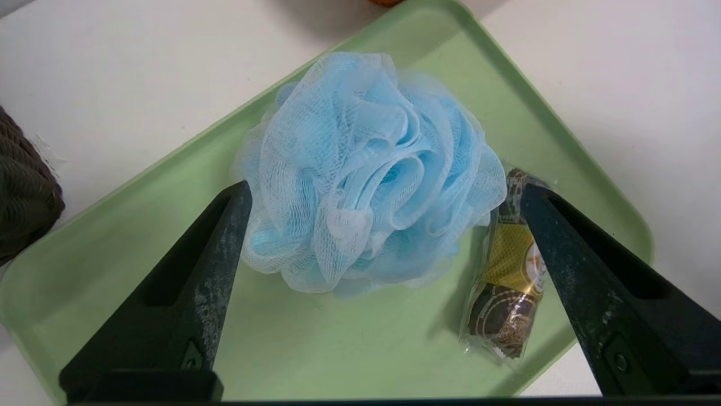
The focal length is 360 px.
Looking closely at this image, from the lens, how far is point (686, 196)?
0.896ft

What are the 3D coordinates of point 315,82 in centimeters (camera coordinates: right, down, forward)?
(-2.0, -5.5, 16.2)

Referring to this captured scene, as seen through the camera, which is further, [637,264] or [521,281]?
[521,281]

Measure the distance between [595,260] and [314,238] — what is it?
0.336 feet

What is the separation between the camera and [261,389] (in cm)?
23.6

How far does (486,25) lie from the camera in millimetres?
291

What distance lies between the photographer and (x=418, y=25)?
0.932 ft

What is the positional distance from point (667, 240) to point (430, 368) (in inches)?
7.92

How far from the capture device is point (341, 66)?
166mm

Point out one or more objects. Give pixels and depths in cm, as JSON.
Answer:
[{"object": "blue bath pouf", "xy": [366, 168], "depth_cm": 14.5}]

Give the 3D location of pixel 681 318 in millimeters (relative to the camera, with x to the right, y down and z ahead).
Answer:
(61, 21, 68)

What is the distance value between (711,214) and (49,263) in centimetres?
47.5

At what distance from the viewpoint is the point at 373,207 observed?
0.15 metres

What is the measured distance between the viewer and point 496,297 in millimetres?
222

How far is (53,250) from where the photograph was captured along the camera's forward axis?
24.1 centimetres

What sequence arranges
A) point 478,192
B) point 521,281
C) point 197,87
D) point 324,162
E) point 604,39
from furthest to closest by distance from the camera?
point 604,39 > point 197,87 > point 521,281 > point 478,192 > point 324,162

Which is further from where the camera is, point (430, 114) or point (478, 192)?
point (478, 192)

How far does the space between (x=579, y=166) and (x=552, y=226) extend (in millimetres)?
206
